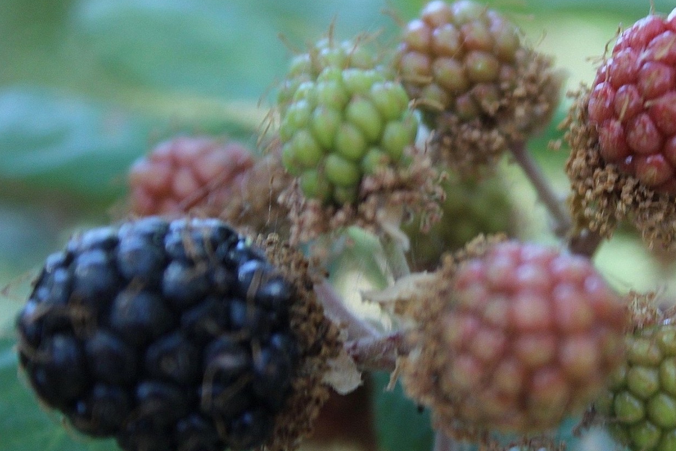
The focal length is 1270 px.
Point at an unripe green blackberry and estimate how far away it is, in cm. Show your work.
Pixel: (342, 121)
Edges: (336, 204), (347, 43)
Size in pixels = sqrt((347 - 336)^2 + (204 - 43)^2) = 161 px
Real size: about 1.1 cm
Distance from the camera = focal length * real size / size in pixels = 1270 * 1.1 / 161 = 8.7 cm
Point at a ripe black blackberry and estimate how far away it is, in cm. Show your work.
Pixel: (175, 339)
Edges: (23, 312), (314, 366)
Size in pixels = sqrt((314 - 23)^2 + (366 - 312)^2) = 296 px
Real size: about 2.0 cm
Distance from the camera = focal length * real size / size in pixels = 1270 * 2.0 / 296 = 8.6 cm
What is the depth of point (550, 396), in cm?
7.9
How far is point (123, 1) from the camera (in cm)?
15.1
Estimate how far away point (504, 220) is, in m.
0.115
